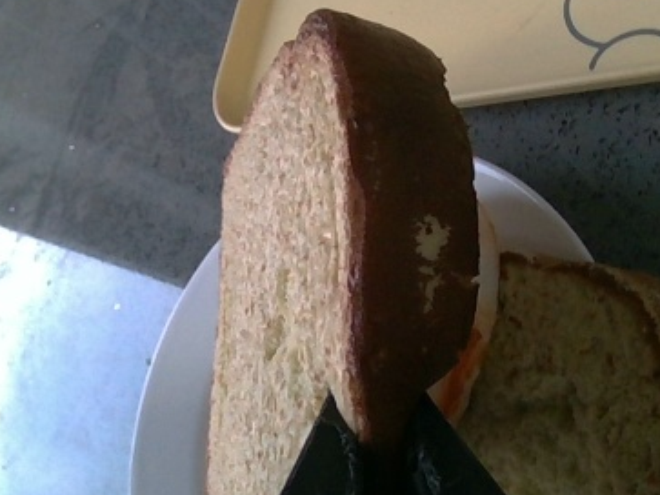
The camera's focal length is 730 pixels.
Which is nearest the camera out of the point at (x=264, y=372) and the point at (x=404, y=213)? Answer in JSON.
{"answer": "point at (x=404, y=213)"}

Can you measure the point at (x=102, y=443) to the point at (x=264, y=372)? [millimeters] Answer in JSON.
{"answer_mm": 263}

Has the point at (x=295, y=121) got more than 160 mm of space between it and the camera? Answer in JSON.
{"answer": false}

I'd like to know how much farther the point at (x=217, y=30) is than the point at (x=360, y=408) from where the camera is. [millimeters] Answer in JSON.
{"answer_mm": 336}

What's the distance from my viewpoint to the point at (x=130, y=80)? [millimeters] Answer in JSON.
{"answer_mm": 473}

What's the depth to the point at (x=102, y=443)? [millimeters] Answer in JSON.
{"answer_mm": 365}

Distance between the point at (x=295, y=121) and the point at (x=404, y=213) please
[millimeters] Answer in JSON.
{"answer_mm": 41}

